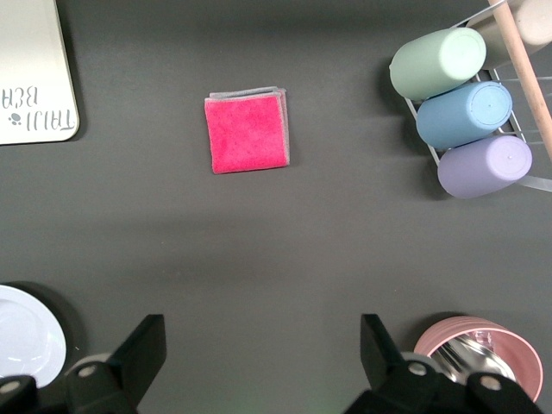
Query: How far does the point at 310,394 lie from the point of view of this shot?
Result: Estimated at 63 cm.
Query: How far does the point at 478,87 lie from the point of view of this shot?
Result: Estimated at 36 cm.
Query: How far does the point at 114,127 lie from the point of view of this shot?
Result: Estimated at 53 cm.
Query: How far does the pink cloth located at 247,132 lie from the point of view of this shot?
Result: Estimated at 50 cm.
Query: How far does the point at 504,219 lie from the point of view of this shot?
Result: Estimated at 54 cm.
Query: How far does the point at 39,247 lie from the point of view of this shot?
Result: Estimated at 58 cm.
